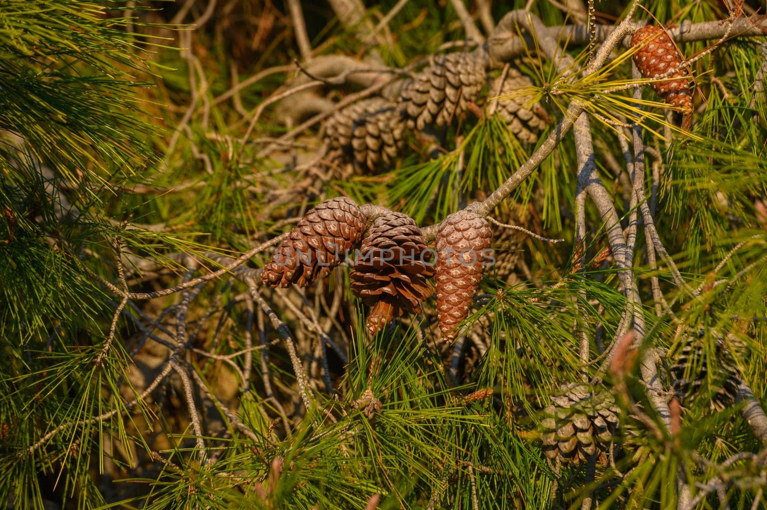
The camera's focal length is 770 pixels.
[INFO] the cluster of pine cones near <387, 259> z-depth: 48.1 cm
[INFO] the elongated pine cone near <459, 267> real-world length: 8.2 cm
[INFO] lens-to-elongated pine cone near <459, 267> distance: 48.2 cm
